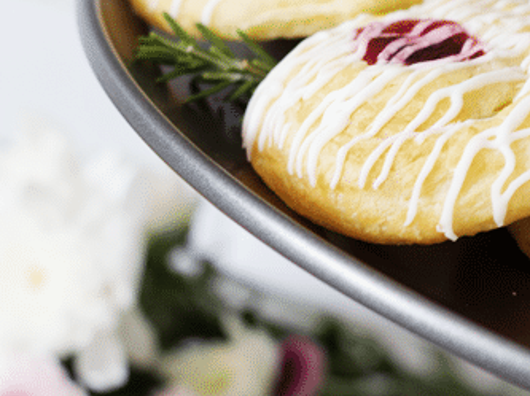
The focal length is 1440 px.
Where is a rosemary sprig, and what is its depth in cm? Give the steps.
Location: (207, 61)
Edge pixels: (137, 45), (266, 75)
Span in pixels = √((266 - 137)² + (75 - 45)²) = 132 px
True span ≈ 3.0 cm
Distance from the camera = focal length · true span / span in pixels = 1440 · 3.0 / 132 = 32.7 cm
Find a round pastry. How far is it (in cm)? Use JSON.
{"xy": [441, 118], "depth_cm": 30.6}
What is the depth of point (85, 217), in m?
0.38
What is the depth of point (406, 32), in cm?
32.1
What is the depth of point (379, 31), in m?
0.32
